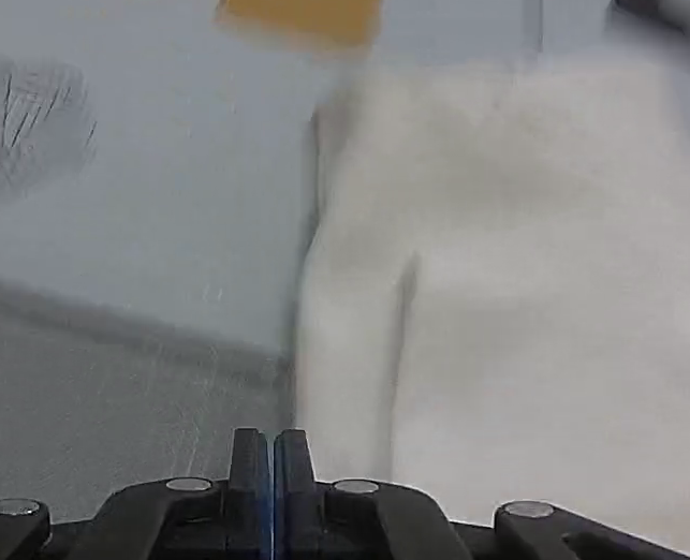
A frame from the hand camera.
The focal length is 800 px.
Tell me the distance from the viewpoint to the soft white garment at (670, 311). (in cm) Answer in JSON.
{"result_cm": 26.5}
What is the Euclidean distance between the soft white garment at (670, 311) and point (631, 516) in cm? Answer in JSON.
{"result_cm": 8.0}
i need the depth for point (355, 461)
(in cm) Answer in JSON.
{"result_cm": 21.0}
